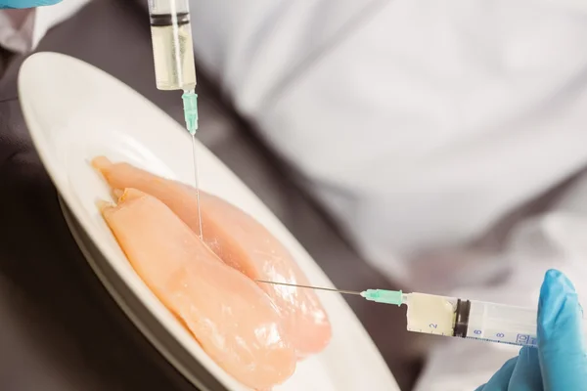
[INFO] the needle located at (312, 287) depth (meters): 0.311
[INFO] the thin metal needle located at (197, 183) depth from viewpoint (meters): 0.316
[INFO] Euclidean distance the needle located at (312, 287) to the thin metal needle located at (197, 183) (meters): 0.058
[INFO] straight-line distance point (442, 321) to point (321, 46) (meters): 0.115
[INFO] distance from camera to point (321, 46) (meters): 0.325
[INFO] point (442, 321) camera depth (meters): 0.279
